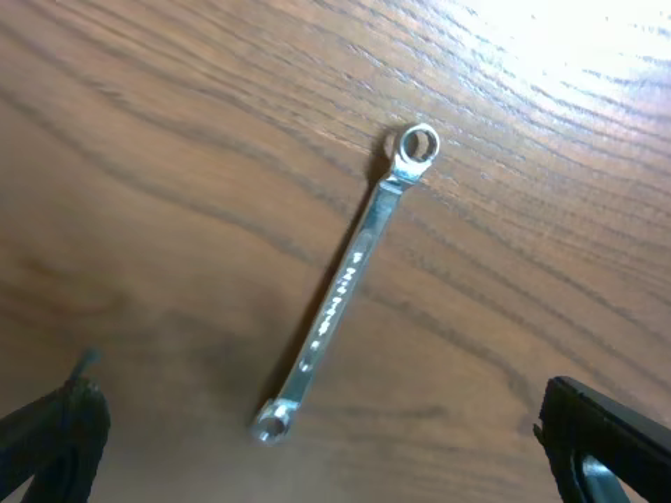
Pixel [558, 39] lies at roughly 166 mm from the camera.
The distance between the lens and pixel [259, 234] is 188 mm.
Going straight from pixel [17, 252] to pixel [144, 183] covers 64 mm.
